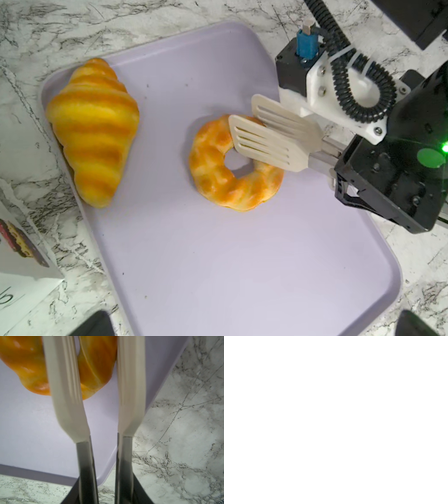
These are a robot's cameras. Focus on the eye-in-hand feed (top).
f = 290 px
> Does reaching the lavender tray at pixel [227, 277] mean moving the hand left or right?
Left
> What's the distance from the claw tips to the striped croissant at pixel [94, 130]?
About 9 inches
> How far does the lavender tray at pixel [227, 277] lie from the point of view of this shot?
About 11 inches
